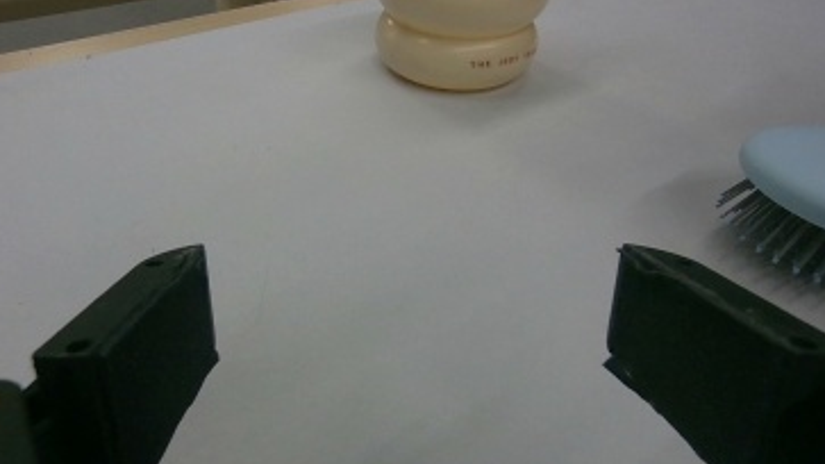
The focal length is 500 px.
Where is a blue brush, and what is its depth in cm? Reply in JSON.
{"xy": [789, 214], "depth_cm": 21.0}
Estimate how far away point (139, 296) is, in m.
0.08
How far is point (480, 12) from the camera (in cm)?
26.9
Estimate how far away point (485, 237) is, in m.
0.22
